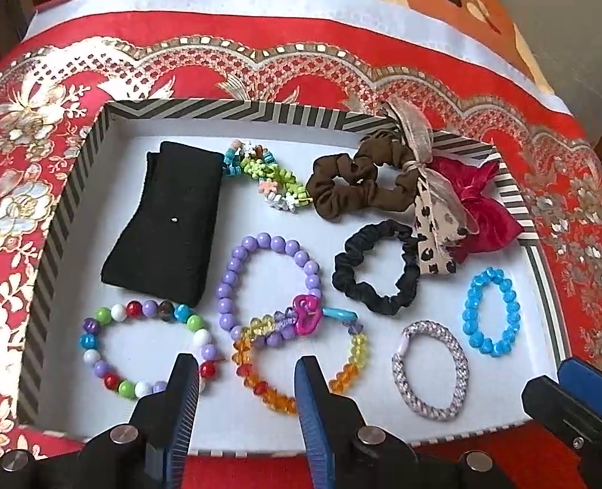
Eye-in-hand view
Seen from the camera, which is farther off, the brown scrunchie at (x=344, y=188) or the spot at pixel (x=127, y=242)? -> the brown scrunchie at (x=344, y=188)
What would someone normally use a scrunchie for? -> It is used to tie back and hold hair.
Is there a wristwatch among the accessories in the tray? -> No, there isn't.
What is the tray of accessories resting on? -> A red cloth with gold patterns.
depth of the spot at pixel (x=228, y=227) -> 23.5 cm
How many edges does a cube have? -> A cube has twelve edges.
Please report the distance between the lens and the black pouch at (x=165, y=223). -> 19.5 cm
Could you figure out which of the spot at pixel (x=359, y=426) and the striped-rim white tray at (x=58, y=243) is farther away? -> the striped-rim white tray at (x=58, y=243)
